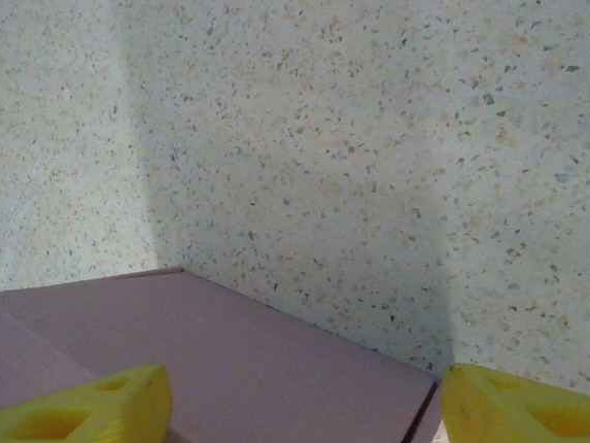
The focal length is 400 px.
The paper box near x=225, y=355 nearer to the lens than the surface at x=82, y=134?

Yes.

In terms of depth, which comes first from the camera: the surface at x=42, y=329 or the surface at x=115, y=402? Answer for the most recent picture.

The surface at x=115, y=402 is in front.

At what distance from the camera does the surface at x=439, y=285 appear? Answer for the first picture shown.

Roughly 163 mm.

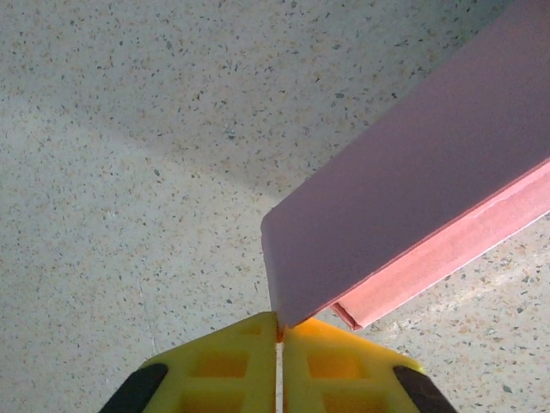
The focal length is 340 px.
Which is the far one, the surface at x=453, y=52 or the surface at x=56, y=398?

That would be the surface at x=56, y=398.

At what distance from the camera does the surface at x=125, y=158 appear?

It's 246 mm away.

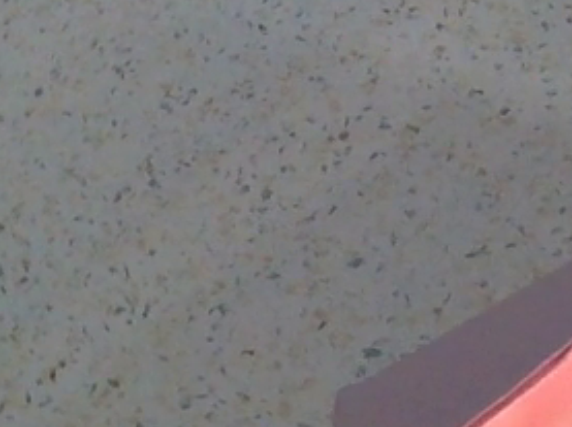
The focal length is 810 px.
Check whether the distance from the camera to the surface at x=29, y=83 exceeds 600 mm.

No.

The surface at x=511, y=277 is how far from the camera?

Estimated at 215 mm.

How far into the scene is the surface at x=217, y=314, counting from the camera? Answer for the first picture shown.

It's 173 mm away.

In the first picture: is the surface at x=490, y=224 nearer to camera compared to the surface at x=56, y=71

Yes.

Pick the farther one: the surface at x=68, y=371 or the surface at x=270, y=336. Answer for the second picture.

The more distant is the surface at x=68, y=371.

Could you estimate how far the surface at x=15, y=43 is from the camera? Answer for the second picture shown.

It's 260 mm away.

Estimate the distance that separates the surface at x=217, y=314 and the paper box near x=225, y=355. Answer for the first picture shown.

Best guess: 40 mm.

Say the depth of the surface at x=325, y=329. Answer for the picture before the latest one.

Roughly 78 mm from the viewpoint.

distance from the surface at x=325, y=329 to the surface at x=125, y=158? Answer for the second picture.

approx 217 mm

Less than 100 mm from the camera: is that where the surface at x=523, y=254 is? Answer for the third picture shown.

No.

